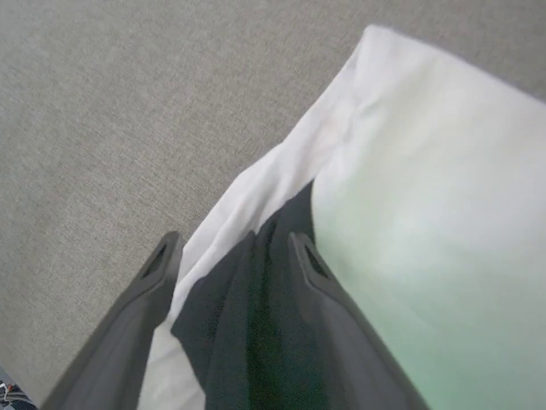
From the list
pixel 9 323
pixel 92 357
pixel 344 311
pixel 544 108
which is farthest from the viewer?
pixel 9 323

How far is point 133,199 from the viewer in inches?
6.01

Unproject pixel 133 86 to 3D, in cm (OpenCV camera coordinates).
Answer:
(-8.7, -7.4, 16.4)

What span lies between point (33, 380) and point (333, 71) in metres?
0.26

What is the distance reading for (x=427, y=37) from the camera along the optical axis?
168mm

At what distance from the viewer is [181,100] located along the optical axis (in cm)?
16.0

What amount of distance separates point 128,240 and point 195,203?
4.5 cm

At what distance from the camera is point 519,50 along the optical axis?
0.17 meters

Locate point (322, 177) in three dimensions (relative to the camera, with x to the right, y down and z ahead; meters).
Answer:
(0.026, -0.014, 0.154)

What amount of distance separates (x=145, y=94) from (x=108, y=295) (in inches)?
4.77

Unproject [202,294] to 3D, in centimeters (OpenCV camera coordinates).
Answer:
(-3.7, 4.7, 14.2)

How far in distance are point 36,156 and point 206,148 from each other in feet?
0.39

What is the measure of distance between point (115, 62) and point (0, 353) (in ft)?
0.69

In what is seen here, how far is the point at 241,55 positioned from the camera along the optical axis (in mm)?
165

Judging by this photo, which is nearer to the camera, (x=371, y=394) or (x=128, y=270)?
(x=371, y=394)

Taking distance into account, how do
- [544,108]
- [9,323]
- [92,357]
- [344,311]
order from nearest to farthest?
1. [92,357]
2. [344,311]
3. [544,108]
4. [9,323]

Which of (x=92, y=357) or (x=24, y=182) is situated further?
(x=24, y=182)

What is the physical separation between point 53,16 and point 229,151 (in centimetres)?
17.9

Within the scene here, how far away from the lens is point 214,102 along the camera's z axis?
15.9 cm

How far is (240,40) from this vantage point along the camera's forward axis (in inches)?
6.60

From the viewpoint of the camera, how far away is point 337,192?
152mm

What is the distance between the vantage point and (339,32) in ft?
0.55
